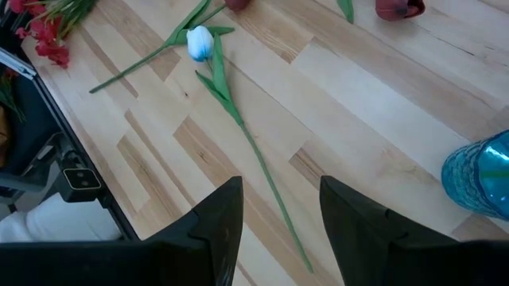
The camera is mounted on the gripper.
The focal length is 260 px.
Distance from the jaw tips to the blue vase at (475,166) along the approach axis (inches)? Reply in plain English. Along the gripper's pointing direction, the blue vase at (475,166) lies ahead of the fingertips by 2.1 inches.
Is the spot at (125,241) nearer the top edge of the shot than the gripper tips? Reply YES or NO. NO.
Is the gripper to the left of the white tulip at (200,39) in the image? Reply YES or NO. NO.
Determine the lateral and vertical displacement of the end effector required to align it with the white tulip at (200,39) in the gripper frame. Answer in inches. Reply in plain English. To line the gripper up with the white tulip at (200,39) in its own frame, it should move 3.4 inches left and 2.5 inches up.
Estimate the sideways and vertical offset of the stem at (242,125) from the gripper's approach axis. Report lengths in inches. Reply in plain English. To line the gripper up with the stem at (242,125) in its own frame, it should move 1.2 inches left and 1.5 inches down.
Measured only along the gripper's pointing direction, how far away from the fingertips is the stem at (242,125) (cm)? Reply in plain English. The axial distance from the jaws to the stem at (242,125) is 21.9 centimetres.
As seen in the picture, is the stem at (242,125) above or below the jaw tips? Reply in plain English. In the picture, the stem at (242,125) is above the jaw tips.
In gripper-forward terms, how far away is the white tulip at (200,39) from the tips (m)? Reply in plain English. The gripper's remaining advance to be level with the white tulip at (200,39) is 0.267 metres.
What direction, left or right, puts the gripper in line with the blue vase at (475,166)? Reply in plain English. Relative to my fingers, the blue vase at (475,166) is on my right.
